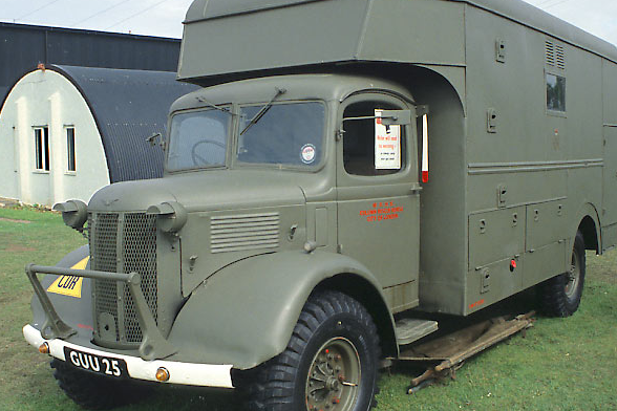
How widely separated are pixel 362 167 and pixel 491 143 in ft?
4.74

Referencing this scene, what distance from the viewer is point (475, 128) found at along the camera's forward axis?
5769 millimetres

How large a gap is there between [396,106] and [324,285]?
1614 mm

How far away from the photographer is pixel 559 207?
7.43 m

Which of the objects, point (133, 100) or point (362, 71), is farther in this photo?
point (133, 100)

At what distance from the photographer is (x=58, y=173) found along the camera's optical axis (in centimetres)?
2016

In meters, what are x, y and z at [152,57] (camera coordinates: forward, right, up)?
(35.33, -7.78, 7.42)

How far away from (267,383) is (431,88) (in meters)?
2.88

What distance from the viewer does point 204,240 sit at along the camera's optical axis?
170 inches

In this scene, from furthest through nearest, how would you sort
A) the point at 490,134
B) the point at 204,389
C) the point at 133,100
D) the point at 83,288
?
the point at 133,100, the point at 490,134, the point at 83,288, the point at 204,389

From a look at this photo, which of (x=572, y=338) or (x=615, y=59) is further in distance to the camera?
(x=615, y=59)

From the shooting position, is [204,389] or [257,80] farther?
[257,80]

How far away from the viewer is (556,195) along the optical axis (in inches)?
289

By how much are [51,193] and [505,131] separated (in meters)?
17.2

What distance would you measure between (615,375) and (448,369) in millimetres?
1450

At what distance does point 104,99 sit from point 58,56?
17634 millimetres

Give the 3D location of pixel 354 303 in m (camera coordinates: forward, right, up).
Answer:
(4.59, 0.30, -0.64)

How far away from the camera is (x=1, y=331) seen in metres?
7.34

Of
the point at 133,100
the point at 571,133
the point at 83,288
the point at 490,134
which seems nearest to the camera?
the point at 83,288

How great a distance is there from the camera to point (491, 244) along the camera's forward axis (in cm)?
608

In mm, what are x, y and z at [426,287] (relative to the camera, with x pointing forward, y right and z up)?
(5857, 988, -690)

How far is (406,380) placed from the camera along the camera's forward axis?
19.0 ft

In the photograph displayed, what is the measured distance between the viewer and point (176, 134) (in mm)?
5739
